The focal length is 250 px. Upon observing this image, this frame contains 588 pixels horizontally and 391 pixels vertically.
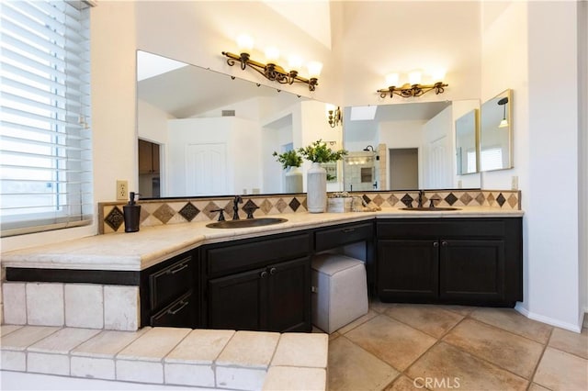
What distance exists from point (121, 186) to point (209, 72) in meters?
0.99

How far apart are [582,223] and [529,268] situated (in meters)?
0.46

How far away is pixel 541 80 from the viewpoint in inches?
71.5

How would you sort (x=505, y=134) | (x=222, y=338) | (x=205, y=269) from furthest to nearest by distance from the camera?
1. (x=505, y=134)
2. (x=205, y=269)
3. (x=222, y=338)

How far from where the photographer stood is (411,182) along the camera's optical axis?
8.48ft

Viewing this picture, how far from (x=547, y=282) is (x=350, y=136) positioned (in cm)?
196

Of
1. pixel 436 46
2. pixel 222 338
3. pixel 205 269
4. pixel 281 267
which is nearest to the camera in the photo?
pixel 222 338

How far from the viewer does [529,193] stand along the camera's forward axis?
1899mm

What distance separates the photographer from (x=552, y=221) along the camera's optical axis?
1.79 metres

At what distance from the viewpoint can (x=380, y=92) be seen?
260 cm

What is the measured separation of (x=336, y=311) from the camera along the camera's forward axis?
5.87ft

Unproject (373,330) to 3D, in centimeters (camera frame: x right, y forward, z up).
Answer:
(57, 177, -97)

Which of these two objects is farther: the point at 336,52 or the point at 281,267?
the point at 336,52

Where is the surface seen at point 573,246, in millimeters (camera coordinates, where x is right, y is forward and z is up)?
(1953, 1725, -356)

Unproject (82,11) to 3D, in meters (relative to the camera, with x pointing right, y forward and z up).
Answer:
(-1.09, 1.27, 0.94)

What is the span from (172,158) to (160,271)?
0.99 metres

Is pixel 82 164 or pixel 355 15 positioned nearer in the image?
pixel 82 164

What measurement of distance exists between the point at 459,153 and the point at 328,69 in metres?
1.60

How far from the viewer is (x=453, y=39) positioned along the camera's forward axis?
2496 millimetres

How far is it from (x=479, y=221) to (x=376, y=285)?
3.20ft

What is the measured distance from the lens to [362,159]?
2.61 m

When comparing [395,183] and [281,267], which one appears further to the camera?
[395,183]

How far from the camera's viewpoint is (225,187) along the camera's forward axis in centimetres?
188
